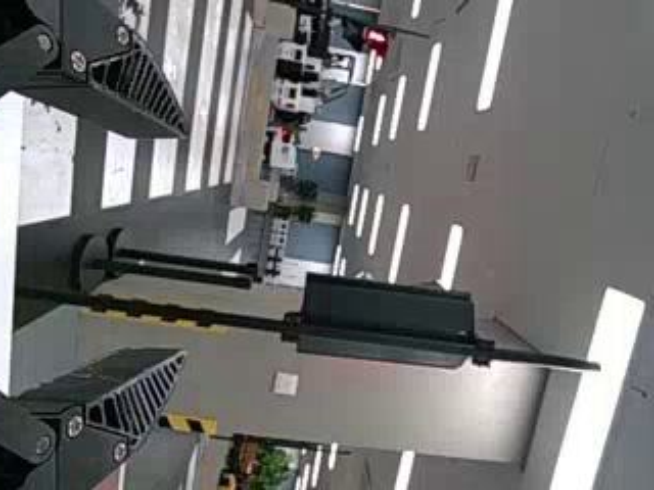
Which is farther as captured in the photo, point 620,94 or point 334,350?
point 620,94

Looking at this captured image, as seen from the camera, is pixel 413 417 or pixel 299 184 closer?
pixel 413 417

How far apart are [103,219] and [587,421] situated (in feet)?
9.222

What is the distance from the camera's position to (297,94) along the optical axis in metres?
9.204

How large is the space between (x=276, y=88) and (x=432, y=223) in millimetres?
5233

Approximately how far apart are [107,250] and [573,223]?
2779mm

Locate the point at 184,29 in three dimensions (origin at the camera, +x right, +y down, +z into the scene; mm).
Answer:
(-1060, -1616, 3313)

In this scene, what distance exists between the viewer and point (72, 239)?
224.8 centimetres

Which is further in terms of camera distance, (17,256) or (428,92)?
(428,92)

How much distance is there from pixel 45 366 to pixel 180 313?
38.81 inches

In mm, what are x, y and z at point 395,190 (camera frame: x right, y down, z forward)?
(1191, -941, 7644)

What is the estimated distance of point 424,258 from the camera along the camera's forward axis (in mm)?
5511

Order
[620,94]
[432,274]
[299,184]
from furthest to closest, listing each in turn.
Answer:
[299,184], [432,274], [620,94]

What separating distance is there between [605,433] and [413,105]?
6191mm

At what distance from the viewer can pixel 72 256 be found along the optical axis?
2.279 meters

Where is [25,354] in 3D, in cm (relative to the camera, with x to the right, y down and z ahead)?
(-132.9, 48.4, 197.6)

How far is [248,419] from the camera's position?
2.550 meters

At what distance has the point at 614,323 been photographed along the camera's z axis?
210.0 centimetres

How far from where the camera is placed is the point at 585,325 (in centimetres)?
233.6

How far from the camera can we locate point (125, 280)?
2733 millimetres

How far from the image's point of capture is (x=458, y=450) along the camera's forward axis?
8.677ft

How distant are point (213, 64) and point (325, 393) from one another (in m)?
3.351

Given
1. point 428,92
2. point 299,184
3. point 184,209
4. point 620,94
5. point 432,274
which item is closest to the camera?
point 620,94
